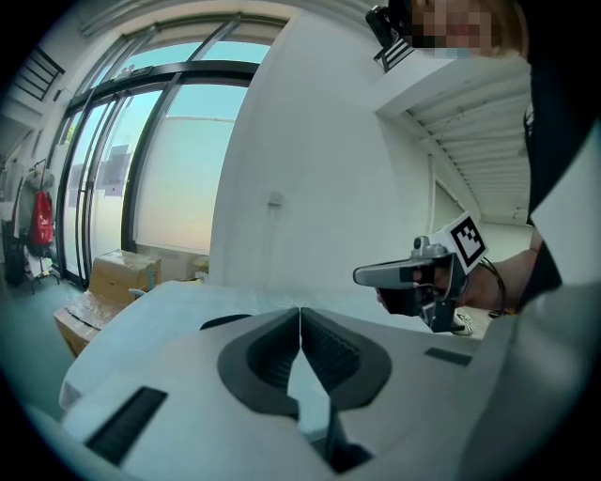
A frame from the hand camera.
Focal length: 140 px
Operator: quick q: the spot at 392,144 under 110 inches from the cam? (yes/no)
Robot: yes
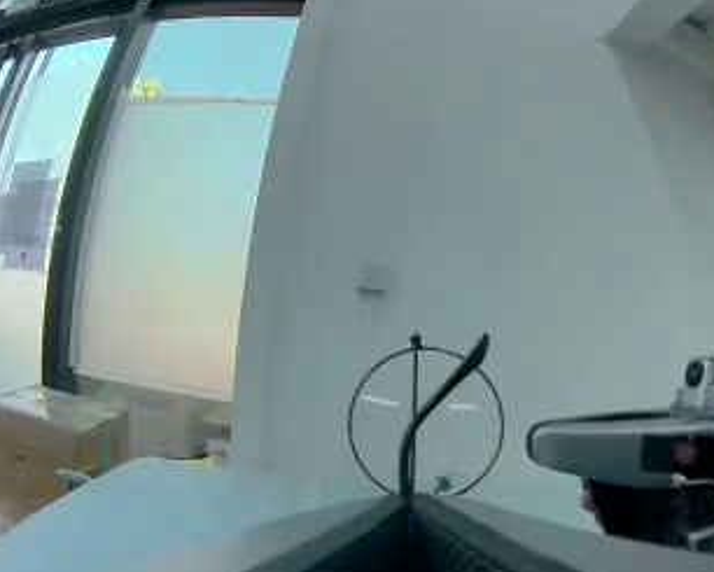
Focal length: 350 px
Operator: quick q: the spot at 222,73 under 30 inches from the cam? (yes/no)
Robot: no
